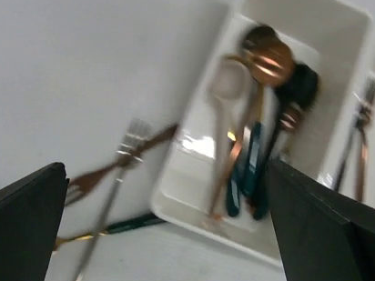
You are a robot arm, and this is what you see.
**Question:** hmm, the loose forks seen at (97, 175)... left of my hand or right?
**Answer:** Left

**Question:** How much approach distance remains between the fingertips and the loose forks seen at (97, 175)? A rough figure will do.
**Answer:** 13cm

